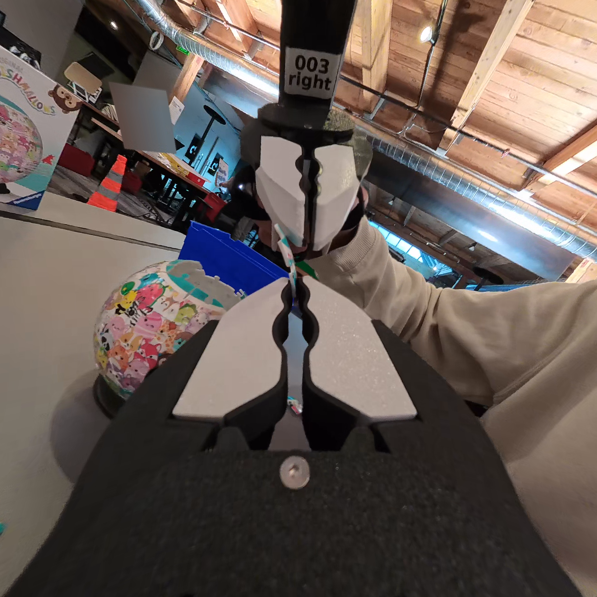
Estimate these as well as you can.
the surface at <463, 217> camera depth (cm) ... 378
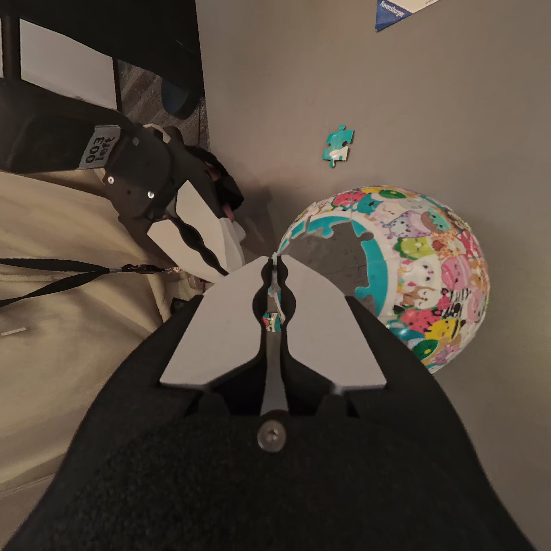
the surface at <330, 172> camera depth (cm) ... 25
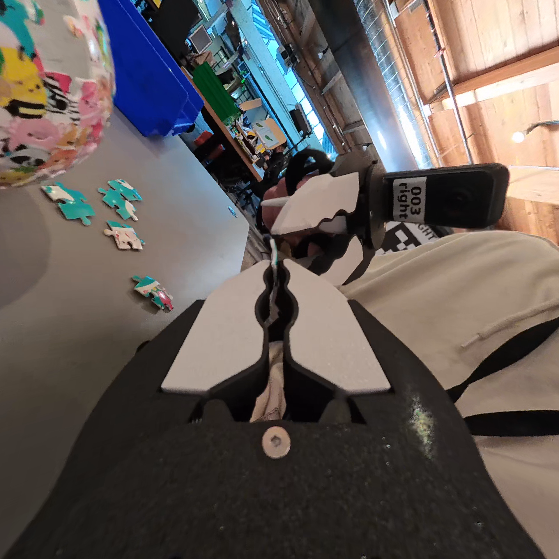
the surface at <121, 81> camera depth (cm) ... 35
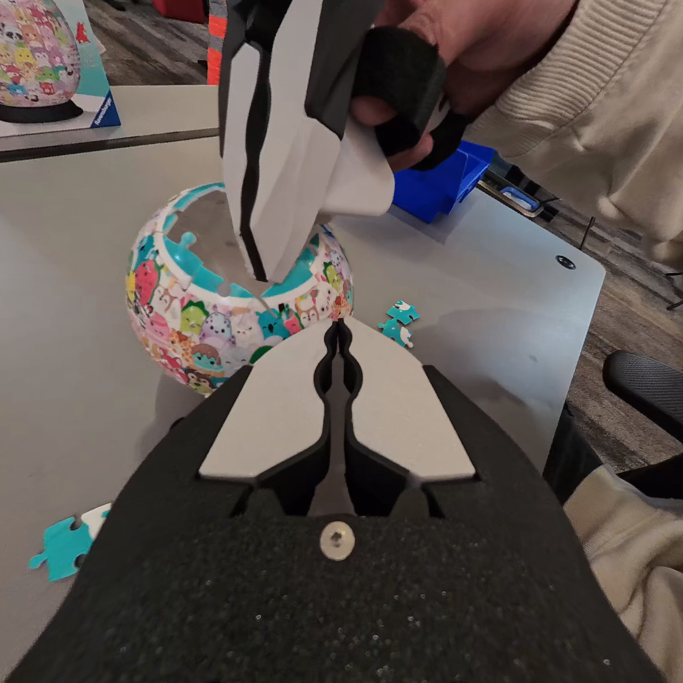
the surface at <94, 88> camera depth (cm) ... 35
